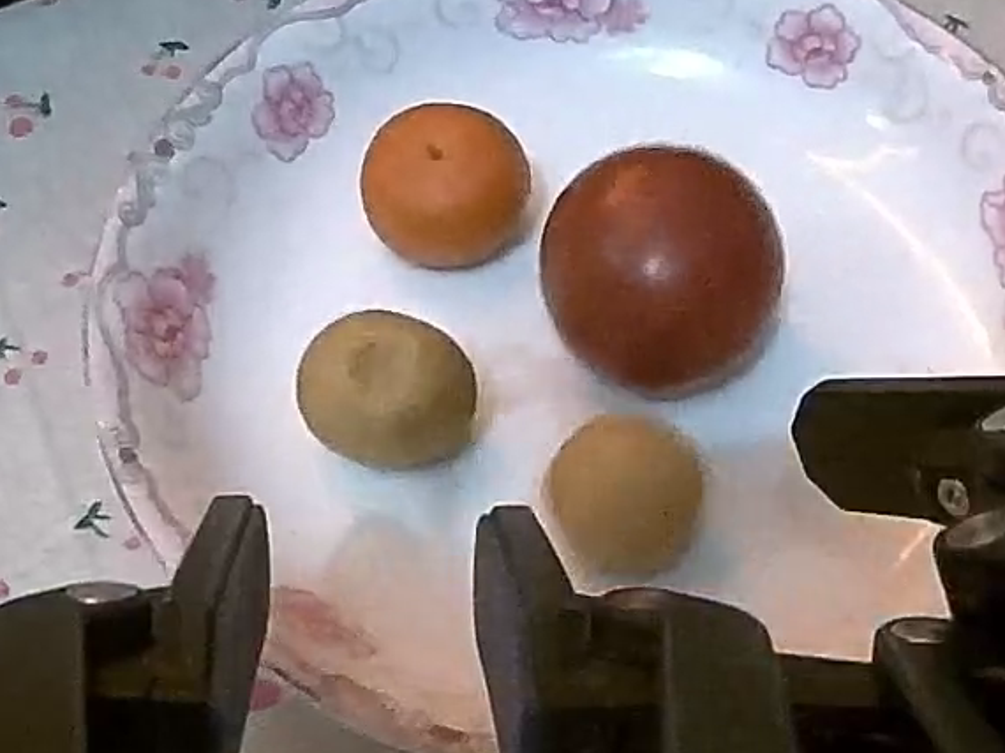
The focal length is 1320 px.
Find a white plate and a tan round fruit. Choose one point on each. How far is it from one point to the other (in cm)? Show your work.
White plate: pixel (907, 170), depth ~ 24.7 cm
Tan round fruit: pixel (387, 385), depth ~ 20.8 cm
Offset across the image ~ 11.1 cm
Depth offset = 24.7 - 20.8 = 3.9 cm
Straight-line distance = sqrt(offset across the image**2 + depth offset**2) = sqrt(11.1**2 + 3.9**2) = 11.8 cm
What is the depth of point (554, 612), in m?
0.114
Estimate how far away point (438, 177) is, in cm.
23.8
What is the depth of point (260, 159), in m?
0.257
